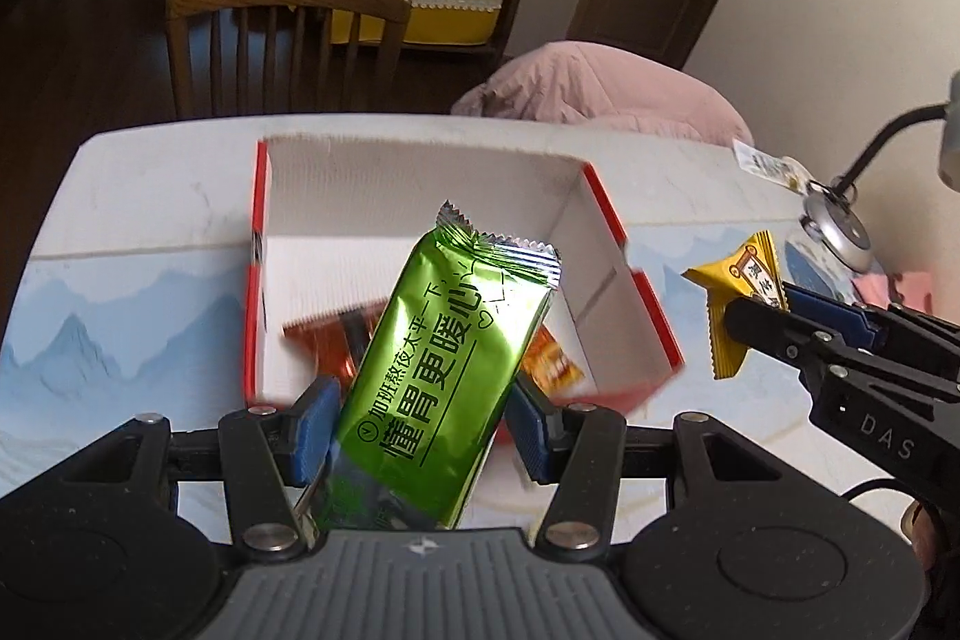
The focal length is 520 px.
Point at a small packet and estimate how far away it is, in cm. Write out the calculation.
Position in the image: (471, 295)
Opposite edges: (364, 357), (500, 416)
Size in the image = sqrt((500 - 364)**2 + (416 - 357)**2) = 148 px
Real size ~ 4.2 cm
Depth = focal length * real size / size in the image = 520 * 4.2 / 148 = 14.8 cm
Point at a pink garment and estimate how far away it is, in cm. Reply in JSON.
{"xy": [578, 83], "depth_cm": 83.7}
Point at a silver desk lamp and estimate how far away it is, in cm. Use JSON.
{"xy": [831, 220], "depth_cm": 68.1}
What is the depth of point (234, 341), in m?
0.380
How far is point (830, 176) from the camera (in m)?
0.850
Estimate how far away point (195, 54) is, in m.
1.916
